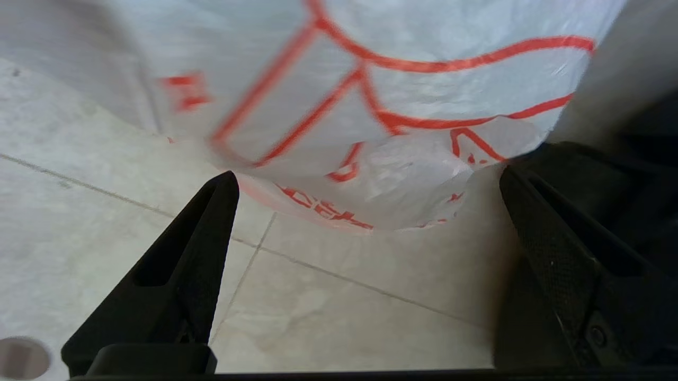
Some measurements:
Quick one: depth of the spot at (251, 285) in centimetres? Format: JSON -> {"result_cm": 41.6}
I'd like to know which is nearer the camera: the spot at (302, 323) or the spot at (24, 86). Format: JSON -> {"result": "spot at (24, 86)"}
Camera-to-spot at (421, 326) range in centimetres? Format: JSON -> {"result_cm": 46.1}
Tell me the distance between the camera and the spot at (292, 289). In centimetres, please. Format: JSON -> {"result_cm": 42.6}
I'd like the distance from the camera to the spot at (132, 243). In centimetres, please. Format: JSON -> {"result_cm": 36.9}
